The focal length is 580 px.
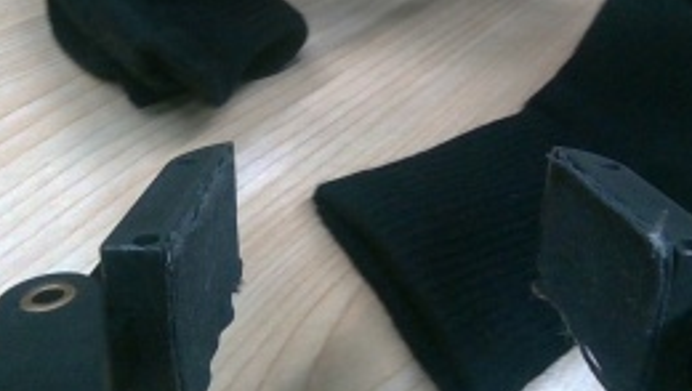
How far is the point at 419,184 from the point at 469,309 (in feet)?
0.138

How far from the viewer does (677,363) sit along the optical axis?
7.5 centimetres

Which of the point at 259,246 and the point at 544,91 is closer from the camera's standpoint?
the point at 259,246

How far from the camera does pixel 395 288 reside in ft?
0.499

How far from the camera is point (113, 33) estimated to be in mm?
147

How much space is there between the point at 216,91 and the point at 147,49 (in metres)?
0.022

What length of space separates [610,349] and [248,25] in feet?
0.431

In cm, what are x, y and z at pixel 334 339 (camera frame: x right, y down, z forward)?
(-0.3, 3.5, 14.3)

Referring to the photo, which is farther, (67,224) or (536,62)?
(536,62)

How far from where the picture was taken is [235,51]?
0.533 feet

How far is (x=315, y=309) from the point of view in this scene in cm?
14.7

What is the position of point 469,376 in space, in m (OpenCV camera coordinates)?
(0.029, 0.042, 0.138)

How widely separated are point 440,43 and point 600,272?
15.7 cm

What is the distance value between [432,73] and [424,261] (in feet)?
0.287

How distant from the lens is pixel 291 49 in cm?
18.8

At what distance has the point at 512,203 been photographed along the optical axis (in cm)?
17.6

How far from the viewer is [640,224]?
0.253 ft

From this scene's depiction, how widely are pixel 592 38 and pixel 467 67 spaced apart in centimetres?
6.7

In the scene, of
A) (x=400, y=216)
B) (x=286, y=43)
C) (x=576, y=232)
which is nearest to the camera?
(x=576, y=232)

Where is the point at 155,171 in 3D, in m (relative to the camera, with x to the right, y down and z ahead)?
(-0.054, -0.007, 0.163)

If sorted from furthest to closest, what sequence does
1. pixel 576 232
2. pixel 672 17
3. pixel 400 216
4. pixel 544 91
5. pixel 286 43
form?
pixel 672 17, pixel 544 91, pixel 286 43, pixel 400 216, pixel 576 232

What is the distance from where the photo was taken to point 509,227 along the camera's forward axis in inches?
6.68

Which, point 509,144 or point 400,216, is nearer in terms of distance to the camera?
point 400,216
